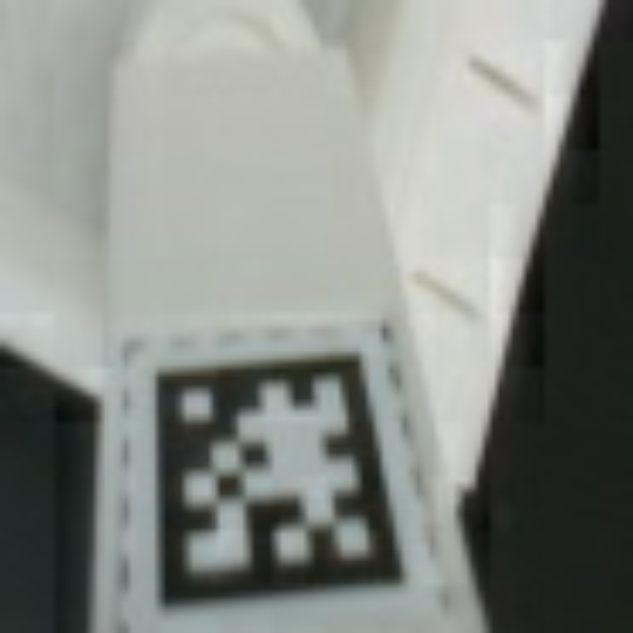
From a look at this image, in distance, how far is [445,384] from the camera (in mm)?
169

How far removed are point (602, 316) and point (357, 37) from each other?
0.199 ft

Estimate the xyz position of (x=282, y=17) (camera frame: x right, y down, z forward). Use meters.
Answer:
(-0.005, -0.025, 0.160)

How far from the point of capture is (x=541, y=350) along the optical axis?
203 mm

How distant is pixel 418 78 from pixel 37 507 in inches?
3.26

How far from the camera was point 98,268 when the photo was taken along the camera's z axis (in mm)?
169

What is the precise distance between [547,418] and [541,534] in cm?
1.3

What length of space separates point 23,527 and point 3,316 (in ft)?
0.148

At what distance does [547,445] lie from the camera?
0.679 ft

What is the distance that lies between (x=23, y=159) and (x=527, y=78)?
81mm

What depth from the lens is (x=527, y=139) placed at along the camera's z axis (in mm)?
164

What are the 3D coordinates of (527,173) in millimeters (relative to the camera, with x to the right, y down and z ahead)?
(32, -12, 165)

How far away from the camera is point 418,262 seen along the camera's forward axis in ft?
0.541

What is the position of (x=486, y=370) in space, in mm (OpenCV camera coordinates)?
(26, 5, 170)

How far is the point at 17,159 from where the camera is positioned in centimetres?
17.6

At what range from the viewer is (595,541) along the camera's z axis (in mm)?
213

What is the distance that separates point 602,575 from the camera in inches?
8.44

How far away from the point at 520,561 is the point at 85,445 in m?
0.084
